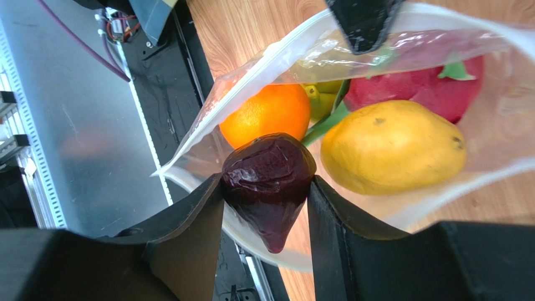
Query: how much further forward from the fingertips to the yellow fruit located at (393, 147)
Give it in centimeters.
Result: 1.5
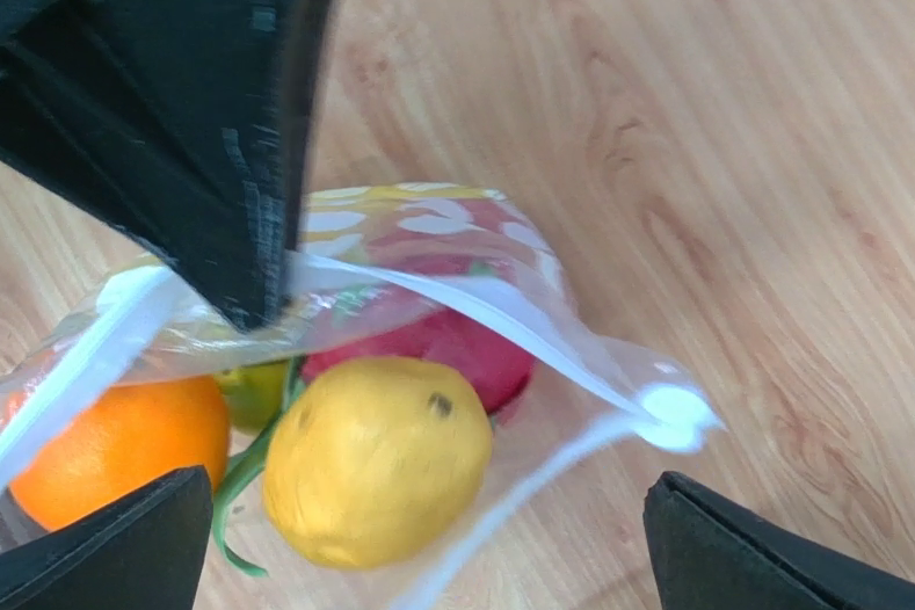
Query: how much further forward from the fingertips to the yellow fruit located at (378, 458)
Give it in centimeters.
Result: 4.2
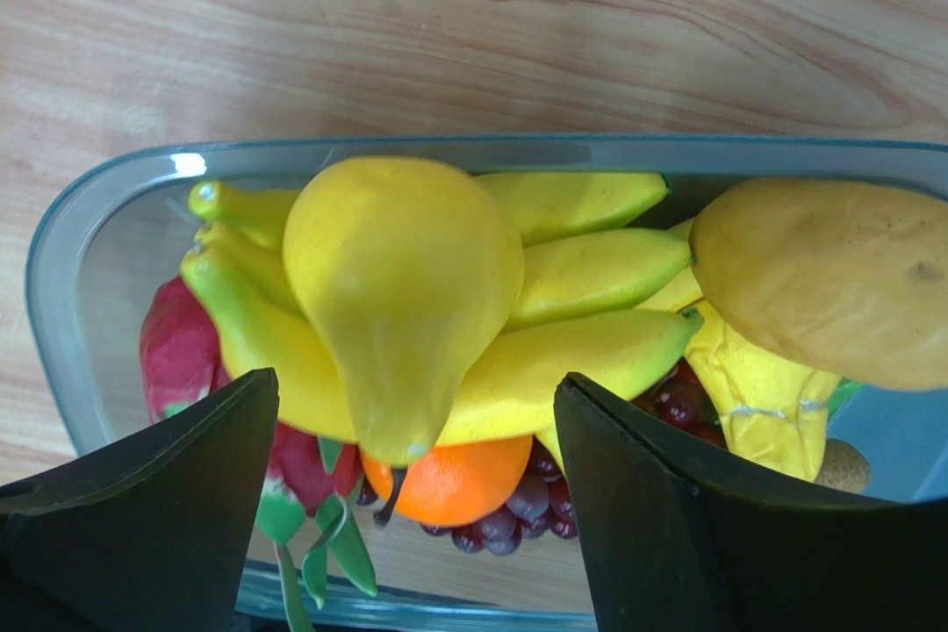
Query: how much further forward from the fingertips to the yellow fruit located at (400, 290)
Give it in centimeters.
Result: 1.5
